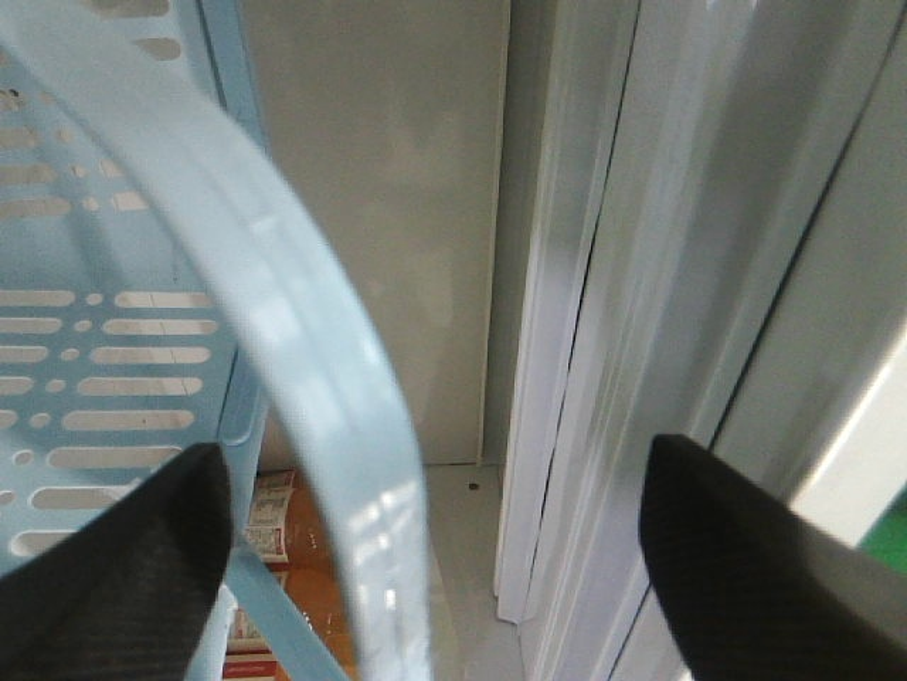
Distance of the light blue basket from the lens?
(a) 8 in (b) 13 in
Answer:
b
Distance of the handle from the lens?
(a) 1 in (b) 3 in
Answer:
b
The handle sits on which side of the fingers, left or right?
(a) left (b) right
Answer:
a
How far is the handle displaced vertically from the end effector's aim, in the end effector frame?
(a) down: 2 in (b) up: 2 in
Answer:
b
How far left/right must the TCP travel to sit in line with the light blue basket?
(a) left: 5 in (b) right: 5 in
Answer:
a
